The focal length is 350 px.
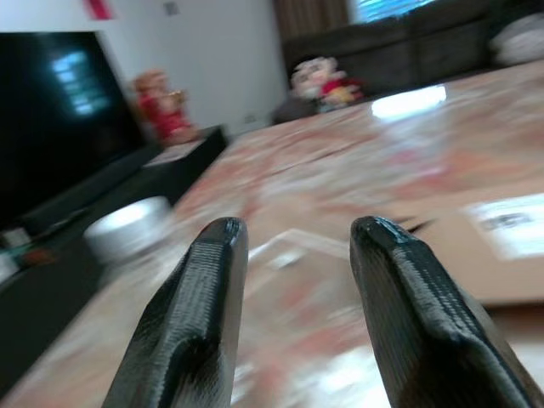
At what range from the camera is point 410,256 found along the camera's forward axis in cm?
7.0

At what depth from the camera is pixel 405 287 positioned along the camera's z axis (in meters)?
0.064

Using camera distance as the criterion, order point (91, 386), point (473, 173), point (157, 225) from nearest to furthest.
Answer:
point (157, 225), point (91, 386), point (473, 173)

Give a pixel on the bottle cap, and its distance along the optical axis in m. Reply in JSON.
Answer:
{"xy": [127, 224], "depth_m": 0.168}

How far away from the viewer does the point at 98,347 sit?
1.052 feet

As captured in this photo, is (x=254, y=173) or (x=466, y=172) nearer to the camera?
(x=466, y=172)

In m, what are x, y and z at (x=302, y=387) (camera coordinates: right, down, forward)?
(0.018, 0.112, 0.209)

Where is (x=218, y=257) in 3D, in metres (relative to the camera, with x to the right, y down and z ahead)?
(-0.011, 0.011, 0.070)

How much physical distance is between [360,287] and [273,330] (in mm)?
187

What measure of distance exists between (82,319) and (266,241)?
0.214 metres

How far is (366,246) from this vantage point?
0.282 feet

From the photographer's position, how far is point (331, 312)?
26.5 cm

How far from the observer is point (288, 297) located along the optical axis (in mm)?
295

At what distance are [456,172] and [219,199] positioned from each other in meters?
0.346

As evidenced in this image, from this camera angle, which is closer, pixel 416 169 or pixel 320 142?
pixel 416 169

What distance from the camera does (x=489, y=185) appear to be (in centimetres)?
37.1

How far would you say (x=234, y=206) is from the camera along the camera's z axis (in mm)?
520

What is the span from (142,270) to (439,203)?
0.975 feet
